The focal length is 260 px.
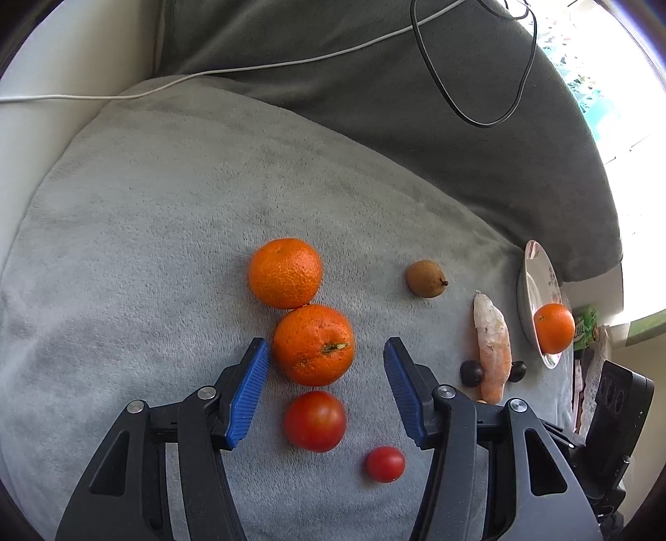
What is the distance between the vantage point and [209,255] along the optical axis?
5.02 inches

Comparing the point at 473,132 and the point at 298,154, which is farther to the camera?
the point at 473,132

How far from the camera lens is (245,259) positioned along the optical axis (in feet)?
0.447

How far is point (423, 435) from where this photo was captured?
0.059m

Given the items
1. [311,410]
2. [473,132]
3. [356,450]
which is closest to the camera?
[311,410]

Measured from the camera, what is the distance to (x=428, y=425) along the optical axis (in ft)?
0.200

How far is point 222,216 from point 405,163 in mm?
204

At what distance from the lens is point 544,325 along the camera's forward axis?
225 millimetres

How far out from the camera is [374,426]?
5.49 inches

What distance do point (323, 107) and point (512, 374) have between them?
0.335 m

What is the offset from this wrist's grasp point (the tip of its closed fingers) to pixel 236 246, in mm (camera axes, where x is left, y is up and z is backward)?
(51, 51, -5)

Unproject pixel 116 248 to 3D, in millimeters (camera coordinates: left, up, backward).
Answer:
(116, 15, -103)

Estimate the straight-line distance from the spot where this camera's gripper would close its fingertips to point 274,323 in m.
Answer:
0.030

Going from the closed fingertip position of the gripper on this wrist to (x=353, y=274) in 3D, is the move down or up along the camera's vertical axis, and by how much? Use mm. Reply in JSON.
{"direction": "up", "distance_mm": 36}

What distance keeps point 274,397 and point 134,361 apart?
76mm

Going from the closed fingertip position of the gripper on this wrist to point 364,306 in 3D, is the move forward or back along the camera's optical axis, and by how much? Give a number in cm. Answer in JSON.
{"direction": "forward", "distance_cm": 3.1}

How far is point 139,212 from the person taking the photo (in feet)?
0.373

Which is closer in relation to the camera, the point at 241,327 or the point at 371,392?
the point at 241,327

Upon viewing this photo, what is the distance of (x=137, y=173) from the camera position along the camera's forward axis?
0.117 meters

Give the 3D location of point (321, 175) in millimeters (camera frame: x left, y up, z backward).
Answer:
(5, 73, -176)

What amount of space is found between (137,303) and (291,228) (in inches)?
3.93

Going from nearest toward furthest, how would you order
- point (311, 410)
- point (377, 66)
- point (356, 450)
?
1. point (311, 410)
2. point (356, 450)
3. point (377, 66)

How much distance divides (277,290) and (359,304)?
63mm

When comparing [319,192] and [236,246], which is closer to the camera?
[236,246]

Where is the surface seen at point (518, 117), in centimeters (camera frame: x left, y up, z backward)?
(-18.4, 15.4, -16.0)

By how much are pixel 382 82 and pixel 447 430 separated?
9.79 inches

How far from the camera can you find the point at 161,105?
132 mm
